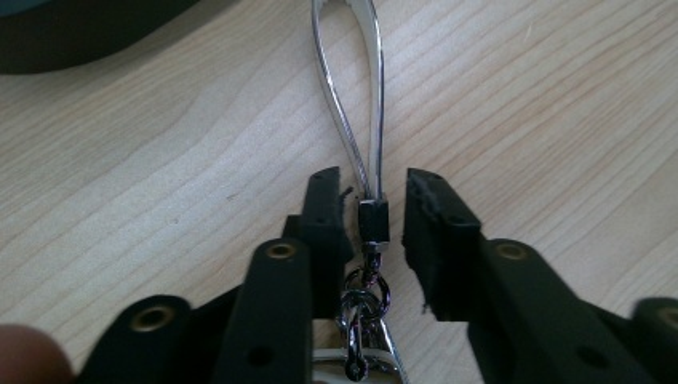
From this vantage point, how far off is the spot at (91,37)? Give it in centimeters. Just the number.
10.7

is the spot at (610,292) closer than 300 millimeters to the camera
yes

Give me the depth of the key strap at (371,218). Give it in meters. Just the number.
0.093

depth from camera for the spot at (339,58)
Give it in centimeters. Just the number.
12.2

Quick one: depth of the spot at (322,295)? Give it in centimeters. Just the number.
7.9

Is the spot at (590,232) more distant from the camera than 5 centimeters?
yes

